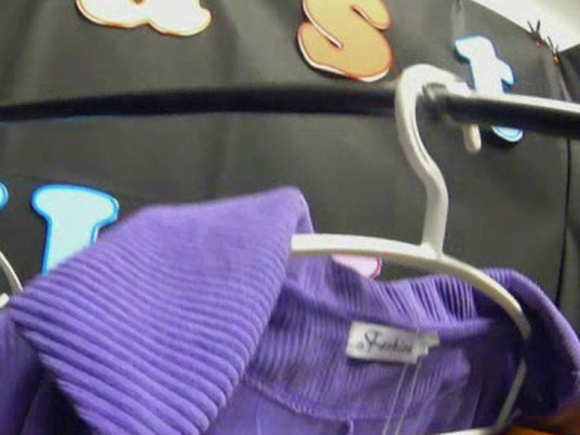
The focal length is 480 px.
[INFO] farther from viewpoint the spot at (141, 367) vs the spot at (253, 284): The spot at (253, 284)
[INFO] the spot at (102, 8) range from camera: 71.0 cm
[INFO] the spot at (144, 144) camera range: 69.5 cm
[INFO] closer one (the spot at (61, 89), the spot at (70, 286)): The spot at (70, 286)
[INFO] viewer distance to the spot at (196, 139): 72.3 cm
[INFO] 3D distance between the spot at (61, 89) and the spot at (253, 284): 67.1 cm
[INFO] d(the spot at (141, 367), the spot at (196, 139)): 65.7 cm
